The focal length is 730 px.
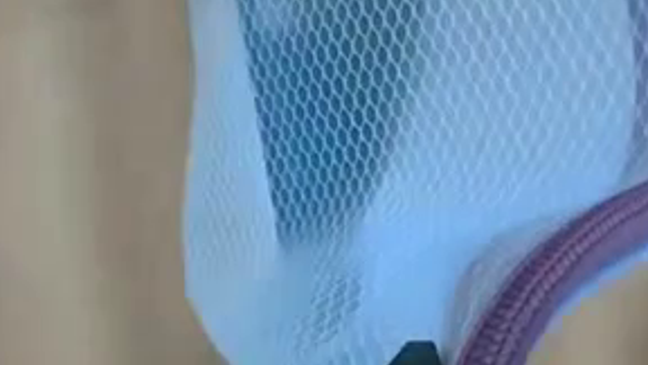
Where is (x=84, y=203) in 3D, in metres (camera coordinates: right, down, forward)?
(-0.106, 0.010, 0.335)

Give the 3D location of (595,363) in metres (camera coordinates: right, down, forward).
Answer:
(0.128, 0.085, 0.327)

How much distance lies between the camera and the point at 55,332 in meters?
0.32

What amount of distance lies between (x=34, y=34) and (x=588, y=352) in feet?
0.97

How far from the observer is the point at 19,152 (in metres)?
0.34

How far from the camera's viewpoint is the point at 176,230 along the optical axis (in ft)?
1.09

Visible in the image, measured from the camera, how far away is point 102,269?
0.33 metres

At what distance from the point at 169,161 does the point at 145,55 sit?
0.05 m

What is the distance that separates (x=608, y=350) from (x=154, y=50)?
25.4 centimetres

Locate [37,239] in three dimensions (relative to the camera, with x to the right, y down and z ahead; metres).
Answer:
(-0.126, 0.026, 0.331)

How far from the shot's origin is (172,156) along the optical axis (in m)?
0.34

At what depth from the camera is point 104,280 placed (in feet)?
1.08

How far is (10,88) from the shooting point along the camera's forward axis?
1.129ft

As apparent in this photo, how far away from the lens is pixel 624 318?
0.33 m

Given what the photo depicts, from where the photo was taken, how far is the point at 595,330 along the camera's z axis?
0.33 meters
